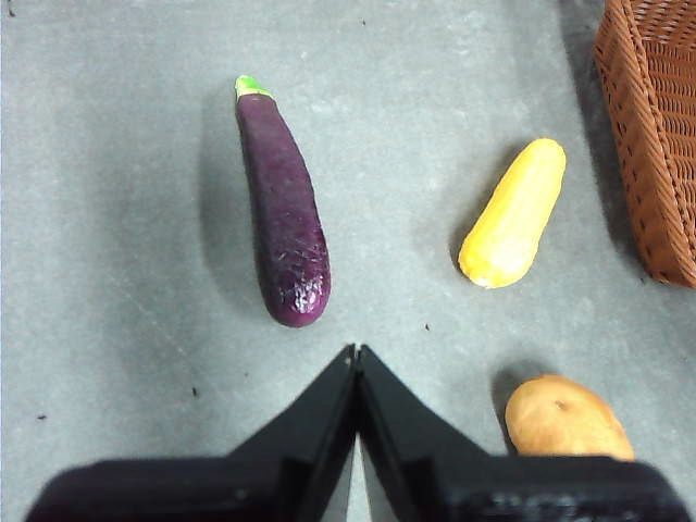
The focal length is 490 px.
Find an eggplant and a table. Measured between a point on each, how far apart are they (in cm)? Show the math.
Eggplant: pixel (284, 208), depth ≈ 28.4 cm
Table: pixel (110, 218), depth ≈ 28.9 cm
Offset in the image plane ≈ 10.2 cm
Depth offset = 28.9 − 28.4 = 0.5 cm
Straight-line distance = √(offset in the image plane² + depth offset²) = √(10.2² + 0.5²) = 10.2 cm
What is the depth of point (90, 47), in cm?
31.9
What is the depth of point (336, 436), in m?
0.09
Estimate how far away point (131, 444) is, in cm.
25.6
